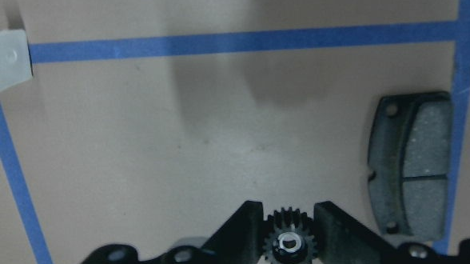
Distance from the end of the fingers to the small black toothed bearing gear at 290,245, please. 2.3 centimeters.
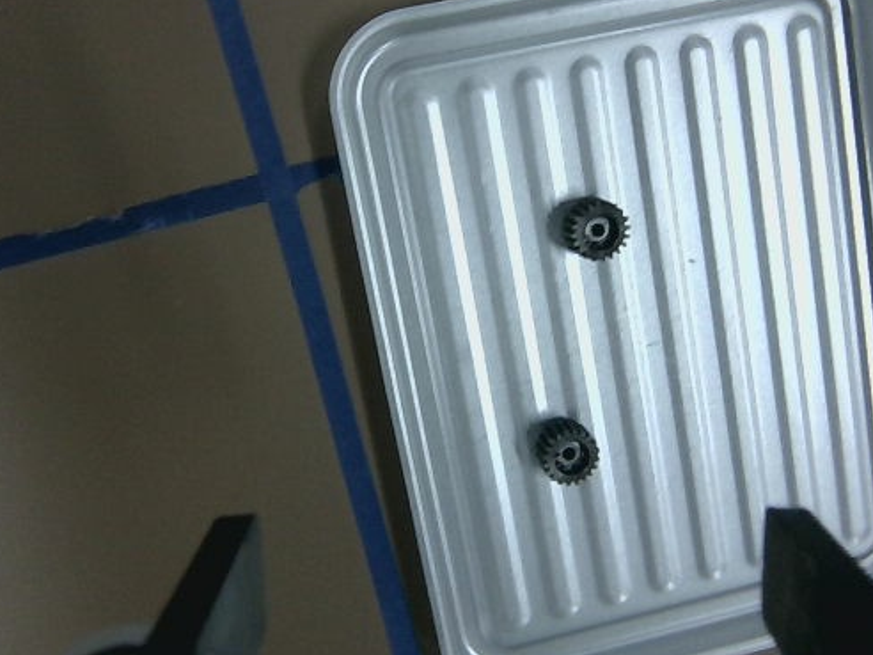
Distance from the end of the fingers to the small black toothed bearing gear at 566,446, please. 14.2 centimeters.
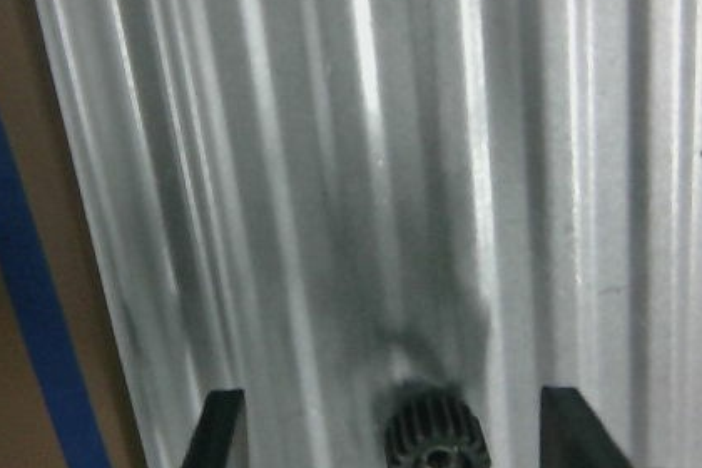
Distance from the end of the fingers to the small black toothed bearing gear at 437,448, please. 1.0 centimeters.
